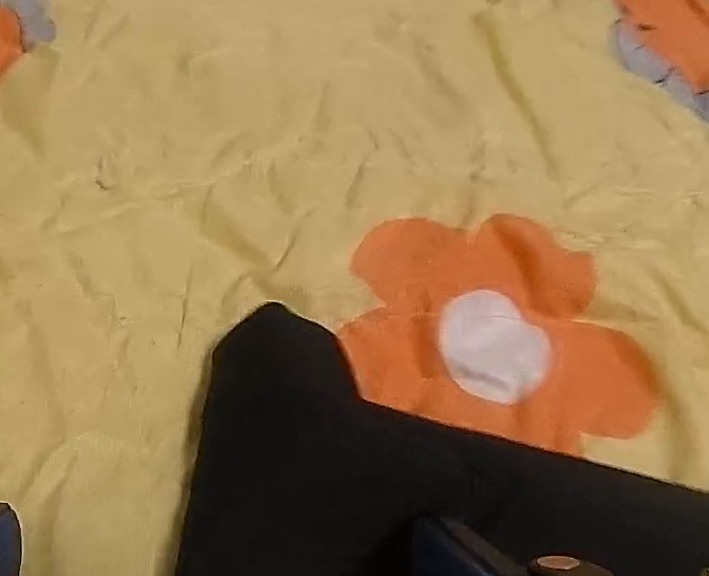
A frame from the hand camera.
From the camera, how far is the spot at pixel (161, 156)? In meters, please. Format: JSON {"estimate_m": 0.223}
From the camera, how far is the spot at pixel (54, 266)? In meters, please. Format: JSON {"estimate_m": 0.190}
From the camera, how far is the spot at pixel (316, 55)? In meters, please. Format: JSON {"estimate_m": 0.269}
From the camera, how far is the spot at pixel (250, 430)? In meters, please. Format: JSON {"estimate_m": 0.162}
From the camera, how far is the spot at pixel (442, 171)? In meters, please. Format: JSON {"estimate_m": 0.245}
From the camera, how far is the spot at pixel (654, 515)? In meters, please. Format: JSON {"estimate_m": 0.152}
